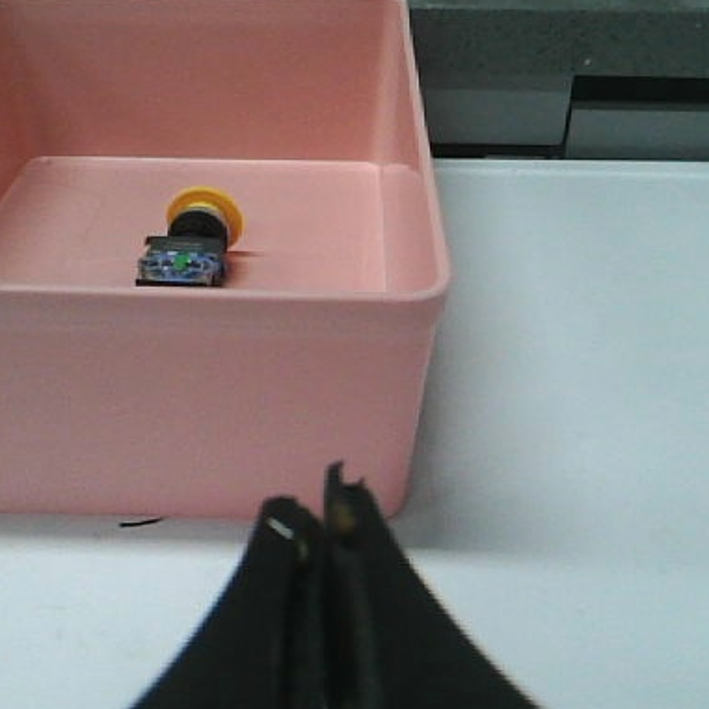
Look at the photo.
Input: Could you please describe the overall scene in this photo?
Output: A pink plastic bin sits on a white surface, with a small yellow and black push-button component lying inside it. The dark, blurry tips of a gripper reach in from the bottom of the view. Behind the white surface there is a dark grey speckled edge with pale panels below it.
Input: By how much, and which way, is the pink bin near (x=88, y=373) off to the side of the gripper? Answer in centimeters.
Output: left: 7.0
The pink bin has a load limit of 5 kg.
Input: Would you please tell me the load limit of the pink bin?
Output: The pink bin's load limit is 5 kg.
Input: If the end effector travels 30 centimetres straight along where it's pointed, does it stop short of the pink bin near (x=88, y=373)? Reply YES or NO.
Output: NO
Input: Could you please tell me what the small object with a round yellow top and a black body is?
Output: It appears to be a push-button switch.
